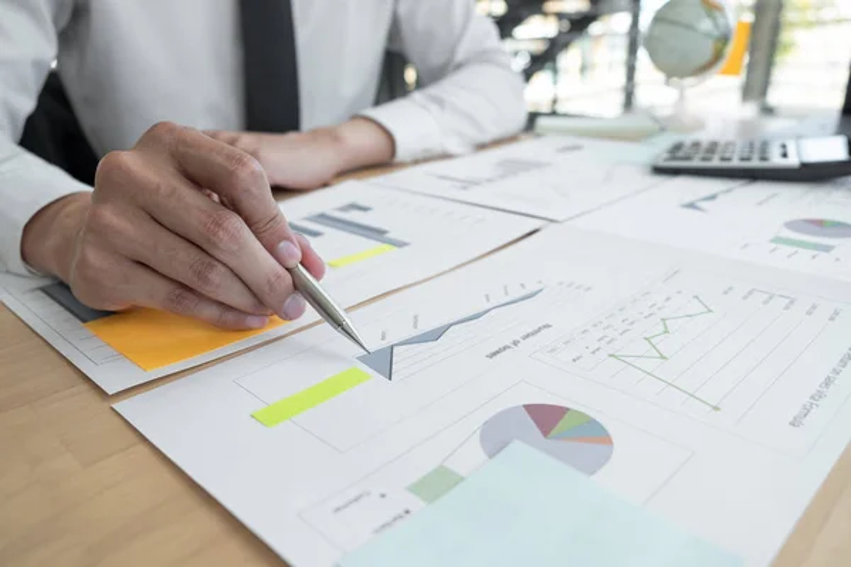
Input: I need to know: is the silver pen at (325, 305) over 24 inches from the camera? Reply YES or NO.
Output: NO.
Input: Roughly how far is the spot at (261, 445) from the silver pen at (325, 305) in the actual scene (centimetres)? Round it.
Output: ~7 centimetres.
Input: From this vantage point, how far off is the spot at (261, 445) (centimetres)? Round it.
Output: ~27 centimetres.
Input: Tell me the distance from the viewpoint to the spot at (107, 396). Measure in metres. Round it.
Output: ~0.30 metres.
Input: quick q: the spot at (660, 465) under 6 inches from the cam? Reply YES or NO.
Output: NO.
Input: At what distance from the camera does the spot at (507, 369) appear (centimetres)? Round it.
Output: ~30 centimetres.
